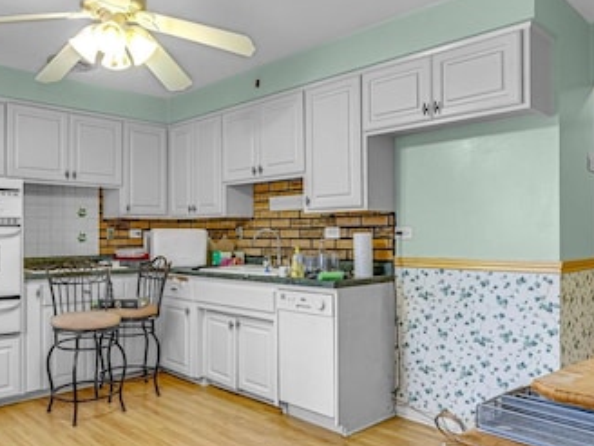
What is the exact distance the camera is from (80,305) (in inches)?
156

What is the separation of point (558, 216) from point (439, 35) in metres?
1.18

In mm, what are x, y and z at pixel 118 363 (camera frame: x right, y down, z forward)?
(-1487, 1162, 4220)

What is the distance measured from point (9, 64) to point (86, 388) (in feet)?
8.40

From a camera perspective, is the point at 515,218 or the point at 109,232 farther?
the point at 109,232

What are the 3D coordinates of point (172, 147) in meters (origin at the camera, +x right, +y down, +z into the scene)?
(-1.19, -0.71, 4.88)

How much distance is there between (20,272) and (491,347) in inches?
126

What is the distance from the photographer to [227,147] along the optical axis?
4.39 metres

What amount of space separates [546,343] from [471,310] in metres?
0.43

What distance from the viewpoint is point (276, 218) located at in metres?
4.53

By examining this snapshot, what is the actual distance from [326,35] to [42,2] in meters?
1.75

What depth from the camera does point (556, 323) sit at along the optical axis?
9.78ft

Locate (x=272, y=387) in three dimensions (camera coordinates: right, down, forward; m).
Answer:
(-0.19, 1.12, 3.62)

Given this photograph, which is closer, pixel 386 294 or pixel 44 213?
pixel 386 294

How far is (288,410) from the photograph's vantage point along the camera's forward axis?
3.56 metres

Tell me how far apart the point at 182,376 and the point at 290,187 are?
1.81 m

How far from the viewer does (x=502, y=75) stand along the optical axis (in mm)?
2858

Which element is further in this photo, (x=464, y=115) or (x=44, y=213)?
(x=44, y=213)

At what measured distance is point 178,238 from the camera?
459 cm

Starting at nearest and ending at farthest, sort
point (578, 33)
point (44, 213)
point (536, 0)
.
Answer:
point (536, 0) → point (578, 33) → point (44, 213)

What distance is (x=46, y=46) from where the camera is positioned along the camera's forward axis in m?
3.42

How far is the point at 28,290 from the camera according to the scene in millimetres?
3720

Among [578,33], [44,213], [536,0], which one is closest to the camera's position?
[536,0]
